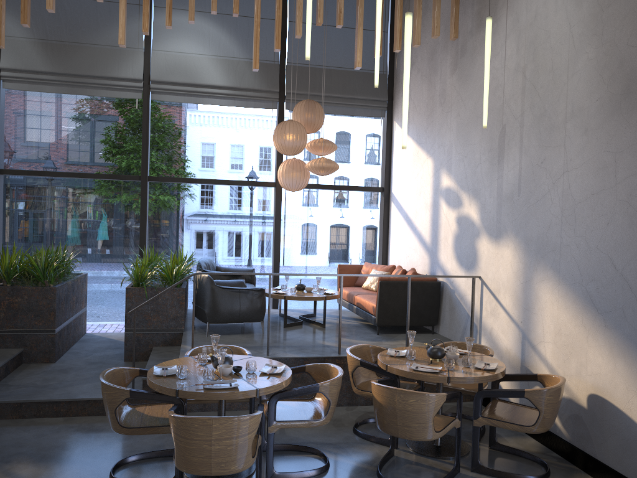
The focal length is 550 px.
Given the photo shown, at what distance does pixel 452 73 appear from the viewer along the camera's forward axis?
7003mm

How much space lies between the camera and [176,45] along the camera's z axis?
8.45 metres

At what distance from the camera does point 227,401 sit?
460 centimetres

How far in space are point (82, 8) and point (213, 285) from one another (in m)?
4.83

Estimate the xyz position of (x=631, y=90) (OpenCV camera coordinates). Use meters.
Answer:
(2.30, -1.09, 4.06)

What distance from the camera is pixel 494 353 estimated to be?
5.83m

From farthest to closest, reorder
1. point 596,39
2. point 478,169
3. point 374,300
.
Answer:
point 374,300, point 478,169, point 596,39

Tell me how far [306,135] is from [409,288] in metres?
2.66

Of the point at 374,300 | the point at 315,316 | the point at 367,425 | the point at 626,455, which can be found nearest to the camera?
the point at 626,455

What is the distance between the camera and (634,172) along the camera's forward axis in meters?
4.01

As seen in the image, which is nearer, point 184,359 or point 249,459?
point 249,459

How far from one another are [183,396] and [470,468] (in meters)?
2.36

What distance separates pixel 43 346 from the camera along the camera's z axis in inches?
255

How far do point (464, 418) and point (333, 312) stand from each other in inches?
136

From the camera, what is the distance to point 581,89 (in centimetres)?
459

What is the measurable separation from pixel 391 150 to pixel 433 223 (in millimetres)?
2174

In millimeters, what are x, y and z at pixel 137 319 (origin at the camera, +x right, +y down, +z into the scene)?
(-2191, 977, 6688)

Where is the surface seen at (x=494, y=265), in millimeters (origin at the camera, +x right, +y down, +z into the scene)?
(1876, 282, 5890)

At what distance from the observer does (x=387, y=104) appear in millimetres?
9161

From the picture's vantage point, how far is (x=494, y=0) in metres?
6.02

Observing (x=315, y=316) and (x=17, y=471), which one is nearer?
(x=17, y=471)

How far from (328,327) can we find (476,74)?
3676 mm

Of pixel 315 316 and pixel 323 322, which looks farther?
pixel 315 316
